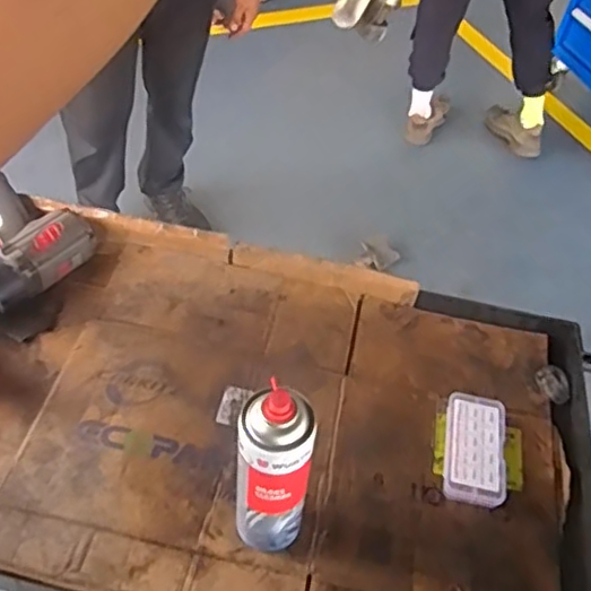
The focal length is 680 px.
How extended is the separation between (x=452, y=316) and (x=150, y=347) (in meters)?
0.394

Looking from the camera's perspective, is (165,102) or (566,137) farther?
(566,137)

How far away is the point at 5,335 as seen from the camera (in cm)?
83.7

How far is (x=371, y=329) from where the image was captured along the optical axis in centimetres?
88.8

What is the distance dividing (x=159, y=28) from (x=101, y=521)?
49.96 inches

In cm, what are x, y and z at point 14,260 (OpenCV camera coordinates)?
(-34.3, -4.3, 83.2)

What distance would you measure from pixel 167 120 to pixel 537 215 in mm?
1242

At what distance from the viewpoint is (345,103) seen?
2460 millimetres

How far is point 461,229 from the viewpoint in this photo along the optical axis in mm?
2241

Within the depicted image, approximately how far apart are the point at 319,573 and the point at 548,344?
1.387 ft

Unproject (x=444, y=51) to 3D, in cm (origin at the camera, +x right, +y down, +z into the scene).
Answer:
(50.2, -82.1, 226.8)

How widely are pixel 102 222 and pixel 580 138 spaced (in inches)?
89.24

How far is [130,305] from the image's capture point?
2.885 ft

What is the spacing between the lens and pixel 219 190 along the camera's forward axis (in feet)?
7.896

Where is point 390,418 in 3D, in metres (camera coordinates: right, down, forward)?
(0.112, 0.145, 0.813)

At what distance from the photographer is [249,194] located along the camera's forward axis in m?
2.428

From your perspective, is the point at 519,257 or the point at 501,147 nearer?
the point at 519,257

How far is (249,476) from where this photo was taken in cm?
60.0

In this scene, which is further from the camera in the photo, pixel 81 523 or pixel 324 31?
pixel 324 31

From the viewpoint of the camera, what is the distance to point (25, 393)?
0.797m

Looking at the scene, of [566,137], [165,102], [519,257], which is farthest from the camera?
[566,137]

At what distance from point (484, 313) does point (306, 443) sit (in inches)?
17.17

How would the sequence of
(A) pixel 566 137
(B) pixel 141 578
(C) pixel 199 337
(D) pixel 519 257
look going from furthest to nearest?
1. (A) pixel 566 137
2. (D) pixel 519 257
3. (C) pixel 199 337
4. (B) pixel 141 578
